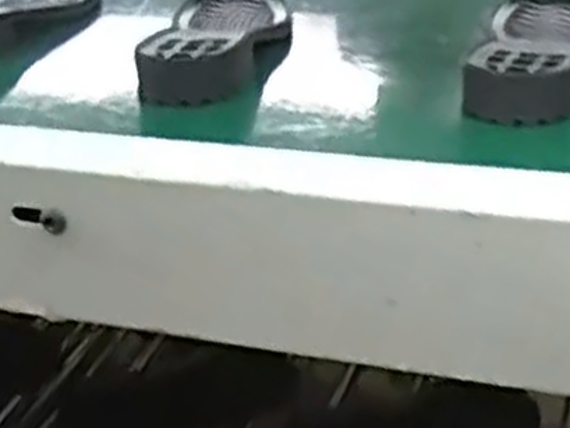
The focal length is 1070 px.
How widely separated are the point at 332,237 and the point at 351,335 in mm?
44

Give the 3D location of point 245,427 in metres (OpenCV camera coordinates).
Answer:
(-0.034, 0.183, 0.928)

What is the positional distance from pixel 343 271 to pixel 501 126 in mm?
123

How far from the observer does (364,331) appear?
1.479 ft

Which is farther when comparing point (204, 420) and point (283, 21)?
point (204, 420)

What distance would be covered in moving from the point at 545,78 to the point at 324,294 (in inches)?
6.27

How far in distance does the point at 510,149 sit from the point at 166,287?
0.578ft

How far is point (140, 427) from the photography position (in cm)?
90.9

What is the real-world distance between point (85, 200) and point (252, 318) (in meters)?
0.092

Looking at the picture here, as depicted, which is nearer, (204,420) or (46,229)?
(46,229)

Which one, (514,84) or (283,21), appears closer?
(514,84)

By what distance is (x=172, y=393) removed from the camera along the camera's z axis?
0.915m

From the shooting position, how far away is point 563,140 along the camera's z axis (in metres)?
0.512

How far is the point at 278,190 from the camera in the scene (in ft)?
1.431

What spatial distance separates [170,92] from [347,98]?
46.1 centimetres

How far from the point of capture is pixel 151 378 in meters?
0.909

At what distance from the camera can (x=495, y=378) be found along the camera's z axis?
436 millimetres

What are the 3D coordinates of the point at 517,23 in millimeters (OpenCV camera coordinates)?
(138, -114, 634)

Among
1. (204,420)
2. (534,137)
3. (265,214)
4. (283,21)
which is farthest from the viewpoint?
(204,420)

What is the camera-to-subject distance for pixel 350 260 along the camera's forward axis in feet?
1.453

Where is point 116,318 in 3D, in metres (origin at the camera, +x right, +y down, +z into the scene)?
(-0.078, 0.048, 0.494)

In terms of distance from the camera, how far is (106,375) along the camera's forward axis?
0.899 m

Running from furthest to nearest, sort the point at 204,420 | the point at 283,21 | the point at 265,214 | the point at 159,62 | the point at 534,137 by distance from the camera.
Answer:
the point at 204,420 → the point at 283,21 → the point at 159,62 → the point at 534,137 → the point at 265,214
